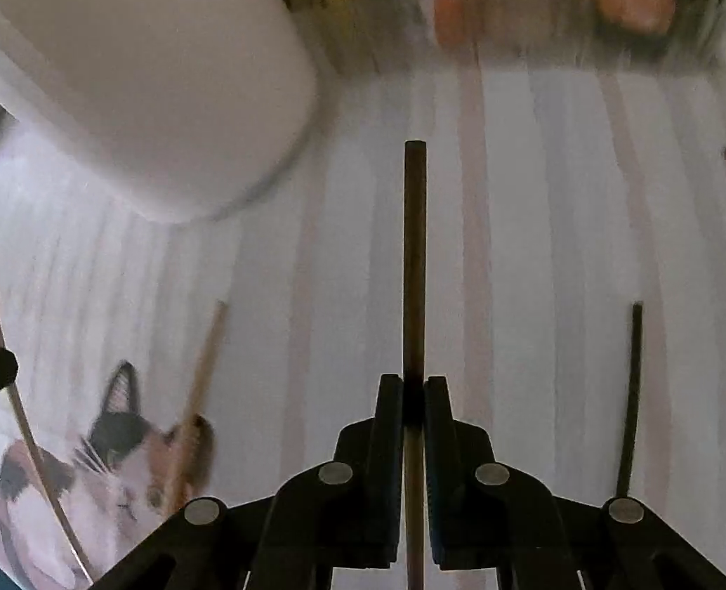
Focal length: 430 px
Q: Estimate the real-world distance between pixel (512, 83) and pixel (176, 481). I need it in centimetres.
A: 25.8
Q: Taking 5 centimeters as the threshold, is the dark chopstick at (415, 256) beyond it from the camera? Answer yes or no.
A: Yes
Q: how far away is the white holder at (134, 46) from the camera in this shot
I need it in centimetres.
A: 12.8
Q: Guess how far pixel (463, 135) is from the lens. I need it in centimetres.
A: 18.8
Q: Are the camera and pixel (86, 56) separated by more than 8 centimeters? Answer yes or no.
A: Yes
